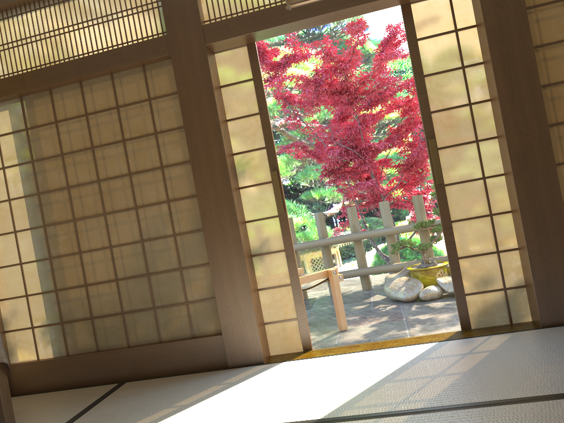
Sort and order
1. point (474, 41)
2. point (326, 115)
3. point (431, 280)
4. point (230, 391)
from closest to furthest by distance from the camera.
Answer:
point (230, 391)
point (474, 41)
point (431, 280)
point (326, 115)

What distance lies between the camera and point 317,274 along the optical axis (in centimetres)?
422

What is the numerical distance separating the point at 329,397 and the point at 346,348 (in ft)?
2.79

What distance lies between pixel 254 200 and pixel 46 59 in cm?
190

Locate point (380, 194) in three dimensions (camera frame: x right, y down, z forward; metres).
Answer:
(1.28, -0.22, 6.43)

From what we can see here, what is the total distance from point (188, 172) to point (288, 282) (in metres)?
1.06

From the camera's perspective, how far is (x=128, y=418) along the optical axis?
9.15 ft

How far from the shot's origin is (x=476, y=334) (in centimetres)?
316

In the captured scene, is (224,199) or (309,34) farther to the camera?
(309,34)

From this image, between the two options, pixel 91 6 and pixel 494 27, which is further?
pixel 91 6

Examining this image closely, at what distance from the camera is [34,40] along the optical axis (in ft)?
12.2

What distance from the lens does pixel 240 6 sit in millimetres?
3420

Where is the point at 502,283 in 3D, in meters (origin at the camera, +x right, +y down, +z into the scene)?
(1.47, 0.48, 3.27)

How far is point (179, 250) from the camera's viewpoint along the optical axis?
11.7 feet

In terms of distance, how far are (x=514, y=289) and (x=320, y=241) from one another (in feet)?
9.55

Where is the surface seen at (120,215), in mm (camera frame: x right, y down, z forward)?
(-1195, 29, 3630)

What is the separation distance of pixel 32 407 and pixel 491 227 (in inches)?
130

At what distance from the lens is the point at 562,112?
3.07 m

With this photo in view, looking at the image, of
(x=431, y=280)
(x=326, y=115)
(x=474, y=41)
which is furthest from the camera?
(x=326, y=115)

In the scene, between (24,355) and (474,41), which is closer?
(474,41)

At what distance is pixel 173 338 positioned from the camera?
358 cm

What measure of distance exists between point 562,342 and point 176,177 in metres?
2.64

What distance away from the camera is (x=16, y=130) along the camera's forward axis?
3763mm
